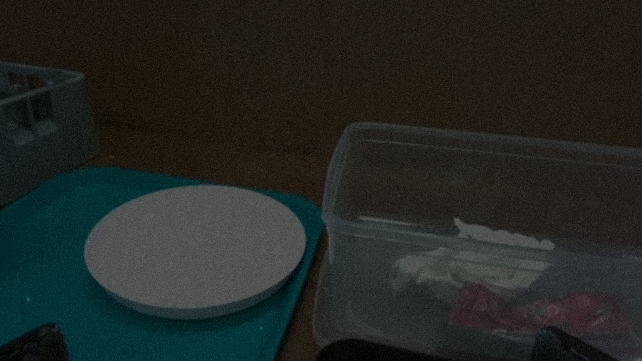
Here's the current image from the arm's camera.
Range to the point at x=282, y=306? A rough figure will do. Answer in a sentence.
The camera is 371 millimetres from the point at x=282, y=306.
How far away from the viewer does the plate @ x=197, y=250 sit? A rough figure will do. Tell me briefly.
423 millimetres or so.
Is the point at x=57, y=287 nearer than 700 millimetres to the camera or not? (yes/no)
yes
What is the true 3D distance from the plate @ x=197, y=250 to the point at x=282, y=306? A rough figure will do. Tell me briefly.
~102 millimetres
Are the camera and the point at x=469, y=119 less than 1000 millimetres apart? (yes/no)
yes
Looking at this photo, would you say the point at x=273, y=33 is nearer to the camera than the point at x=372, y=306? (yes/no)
no
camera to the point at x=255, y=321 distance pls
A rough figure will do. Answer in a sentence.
That's 356 millimetres.
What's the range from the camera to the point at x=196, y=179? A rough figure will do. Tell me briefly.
Looks like 570 millimetres.
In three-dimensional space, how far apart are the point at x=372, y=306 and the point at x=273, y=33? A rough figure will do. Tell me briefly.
Best guess: 390 millimetres.
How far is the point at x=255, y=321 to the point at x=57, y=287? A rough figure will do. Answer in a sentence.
It's about 164 millimetres.
